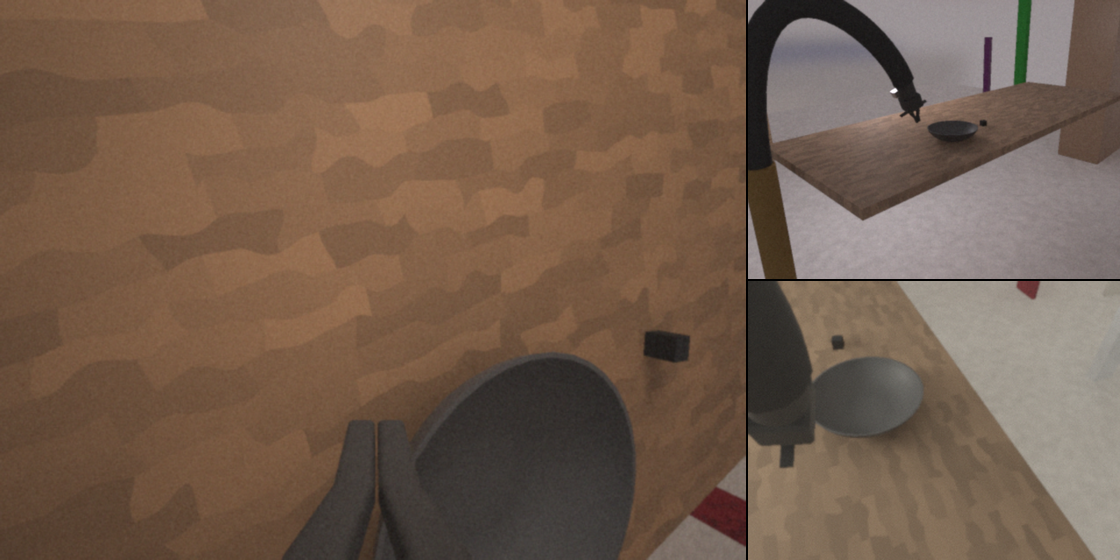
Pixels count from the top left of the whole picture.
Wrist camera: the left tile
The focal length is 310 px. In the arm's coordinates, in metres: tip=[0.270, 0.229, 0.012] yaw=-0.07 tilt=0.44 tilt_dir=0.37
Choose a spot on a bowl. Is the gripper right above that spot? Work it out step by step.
Bowl: at (530, 461)
Where the gripper would land: (331, 372)
Error right in the picture ≈ 0.137 m
Error up in the picture ≈ -0.082 m
Picture right, in the arm's axes = (cos(yaw), sin(yaw)) = (cos(-0.07), sin(-0.07)) = (0.998, -0.070)
Picture up, in the arm's axes = (-sin(yaw), cos(yaw)) = (0.070, 0.998)
Move = error right × picture right + error up × picture up = 0.137 × (0.998, -0.070) + (-0.082) × (0.070, 0.998) = (0.131, -0.091) m
Goal = tip + move = (0.270, 0.229) + (0.131, -0.091) = (0.401, 0.138) m
Length of the move = √(0.131² + (-0.091)²) = 0.160 m
Lined up (within 0.02 m)? 0.160 ≥ 0.02, so no
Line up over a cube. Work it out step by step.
Cube: at (666, 345)
Where the gripper would land: (331, 372)
Error right in the picture ≈ 0.274 m
Error up in the picture ≈ -0.013 m (as if seen from straight overhead; perspective puts the point's pixel above the landing spot)
Picture right, in the arm's axes = (cos(yaw), sin(yaw)) = (cos(-0.07), sin(-0.07)) = (0.998, -0.070)
Picture up, in the arm's axes = (-sin(yaw), cos(yaw)) = (0.070, 0.998)
Move = error right × picture right + error up × picture up = 0.274 × (0.998, -0.070) + (-0.013) × (0.070, 0.998) = (0.273, -0.032) m
Goal = tip + move = (0.270, 0.229) + (0.273, -0.032) = (0.543, 0.197) m
Length of the move = √(0.273² + (-0.032)²) = 0.275 m
Lined up before moving (within 0.02 m)? 0.275 ≥ 0.02, so no
